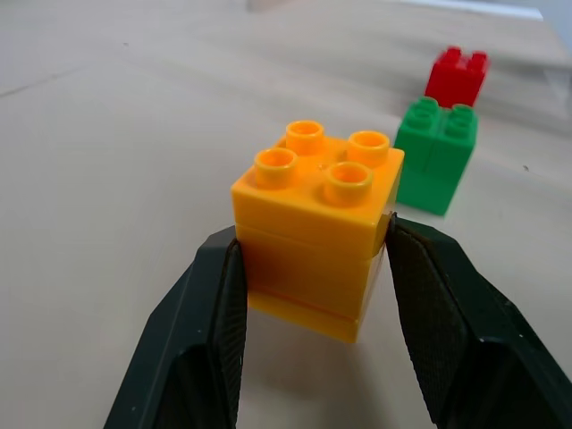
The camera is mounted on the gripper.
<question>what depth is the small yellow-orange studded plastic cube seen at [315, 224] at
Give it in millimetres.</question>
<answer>76 mm</answer>
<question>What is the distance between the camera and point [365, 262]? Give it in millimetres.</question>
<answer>77 mm</answer>
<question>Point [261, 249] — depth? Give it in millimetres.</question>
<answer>85 mm</answer>
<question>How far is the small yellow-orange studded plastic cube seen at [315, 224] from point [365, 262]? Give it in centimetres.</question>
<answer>1.4 cm</answer>
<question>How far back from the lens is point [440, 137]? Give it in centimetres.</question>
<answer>14.1 cm</answer>
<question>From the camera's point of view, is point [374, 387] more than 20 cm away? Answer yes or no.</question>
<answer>no</answer>
